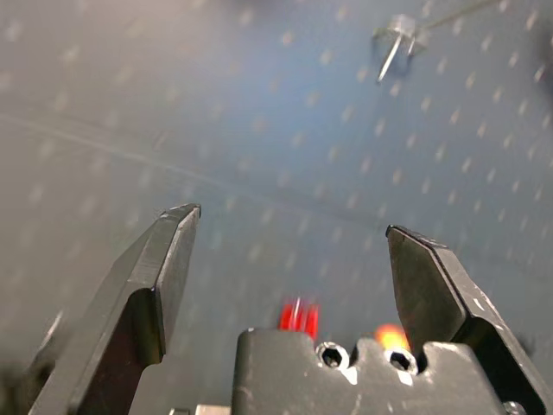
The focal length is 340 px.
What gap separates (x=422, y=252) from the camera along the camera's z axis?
0.332ft

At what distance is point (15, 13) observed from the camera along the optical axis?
170mm

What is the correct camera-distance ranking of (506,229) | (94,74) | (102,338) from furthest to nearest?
(506,229)
(94,74)
(102,338)

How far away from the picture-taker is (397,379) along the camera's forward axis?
0.060 m

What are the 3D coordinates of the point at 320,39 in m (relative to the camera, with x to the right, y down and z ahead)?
(0.027, -0.101, 0.203)

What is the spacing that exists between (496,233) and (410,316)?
7.90 inches

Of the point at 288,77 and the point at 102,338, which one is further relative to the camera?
the point at 288,77

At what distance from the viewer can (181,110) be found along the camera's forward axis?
0.195 m

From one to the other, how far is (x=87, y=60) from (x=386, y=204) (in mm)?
198

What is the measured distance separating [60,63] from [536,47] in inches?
11.83

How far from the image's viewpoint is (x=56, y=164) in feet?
0.610

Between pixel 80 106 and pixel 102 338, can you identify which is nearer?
pixel 102 338

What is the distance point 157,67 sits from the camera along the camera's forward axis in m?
0.188

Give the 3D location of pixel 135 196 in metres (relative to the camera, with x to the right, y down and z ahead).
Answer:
(-0.081, -0.007, 0.197)

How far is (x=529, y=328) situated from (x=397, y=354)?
296 millimetres

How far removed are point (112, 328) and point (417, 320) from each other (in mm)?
80

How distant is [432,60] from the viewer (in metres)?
0.220

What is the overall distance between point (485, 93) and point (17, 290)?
32.0 centimetres

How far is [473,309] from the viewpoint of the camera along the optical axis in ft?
0.254

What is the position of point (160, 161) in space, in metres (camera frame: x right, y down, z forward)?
(-0.066, -0.028, 0.197)

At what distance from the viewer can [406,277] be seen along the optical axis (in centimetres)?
10.9

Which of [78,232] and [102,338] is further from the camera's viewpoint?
[78,232]

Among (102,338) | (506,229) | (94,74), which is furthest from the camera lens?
(506,229)
